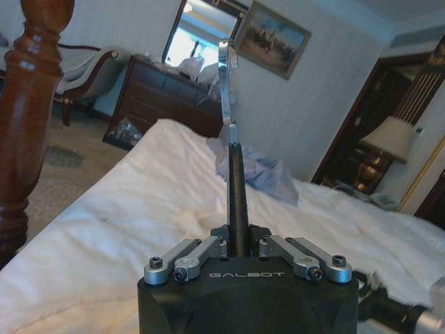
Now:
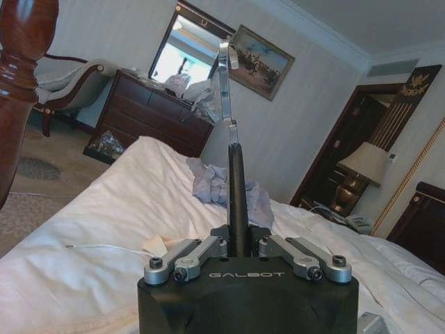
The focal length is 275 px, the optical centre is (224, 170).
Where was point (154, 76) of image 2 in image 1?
[167, 61]
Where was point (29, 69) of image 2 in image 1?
[53, 41]
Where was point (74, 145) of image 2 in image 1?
[93, 133]
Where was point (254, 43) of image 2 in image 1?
[268, 20]
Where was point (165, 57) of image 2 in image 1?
[176, 41]
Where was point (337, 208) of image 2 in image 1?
[360, 186]
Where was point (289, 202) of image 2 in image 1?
[311, 181]
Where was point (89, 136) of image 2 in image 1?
[107, 124]
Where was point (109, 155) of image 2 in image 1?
[128, 142]
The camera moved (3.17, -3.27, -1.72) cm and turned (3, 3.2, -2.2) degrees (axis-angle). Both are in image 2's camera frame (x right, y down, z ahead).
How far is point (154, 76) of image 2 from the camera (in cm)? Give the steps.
In image 1: (167, 61)
Lens distortion: small
Corrected for the turn = (167, 61) rotated by (-3, -3.2, 2.2) degrees = (156, 74)
Shift in x = 156 - 154 = 2 px, too small to triangulate
Depth ~ 326.4 cm
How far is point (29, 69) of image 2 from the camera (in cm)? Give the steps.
In image 1: (53, 41)
Lens distortion: small
Corrected for the turn = (53, 41) rotated by (-3, -3.2, 2.2) degrees = (40, 47)
Shift in y = 47 - 69 = -22 px
Pixels from centre = 47 - 170 = -123 px
Depth = (focal length * move down - pixels from centre * move ahead) / shift = (275 * (-3.27) - (-123) * (-1.72)) / (-22) = (-899.25 - 211.56) / (-22) = -1110.81 / (-22) = 50.5 cm
